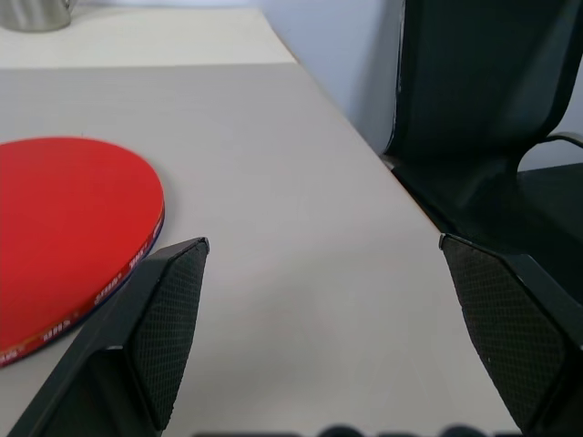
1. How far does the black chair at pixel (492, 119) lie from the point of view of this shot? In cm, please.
84.0 centimetres
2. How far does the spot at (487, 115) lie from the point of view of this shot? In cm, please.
83.0 centimetres
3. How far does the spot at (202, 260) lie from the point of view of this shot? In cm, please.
10.2 centimetres
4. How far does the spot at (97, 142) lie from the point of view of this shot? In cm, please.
29.0 centimetres
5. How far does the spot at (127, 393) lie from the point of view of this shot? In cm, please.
6.3 centimetres
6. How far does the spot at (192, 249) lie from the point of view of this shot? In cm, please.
9.2 centimetres
